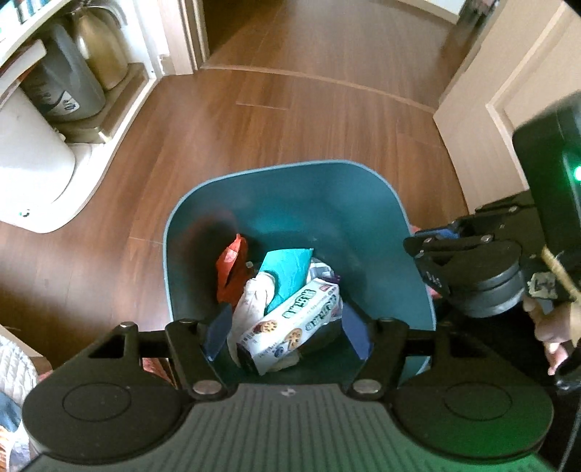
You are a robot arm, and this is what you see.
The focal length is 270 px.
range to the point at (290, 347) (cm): 35
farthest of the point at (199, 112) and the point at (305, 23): point at (305, 23)
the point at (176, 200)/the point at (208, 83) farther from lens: point at (208, 83)
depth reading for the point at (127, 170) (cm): 55
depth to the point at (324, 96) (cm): 63
